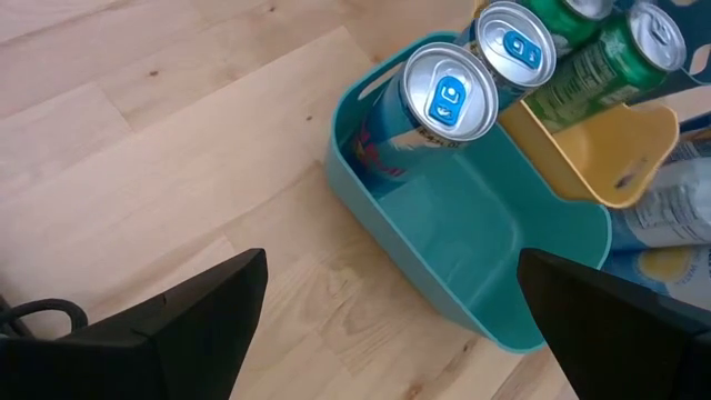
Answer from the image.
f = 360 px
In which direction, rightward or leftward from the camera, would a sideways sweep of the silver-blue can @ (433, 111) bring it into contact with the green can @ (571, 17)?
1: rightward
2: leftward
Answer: 1
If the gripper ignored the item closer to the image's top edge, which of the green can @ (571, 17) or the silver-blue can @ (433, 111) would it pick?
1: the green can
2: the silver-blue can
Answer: 2
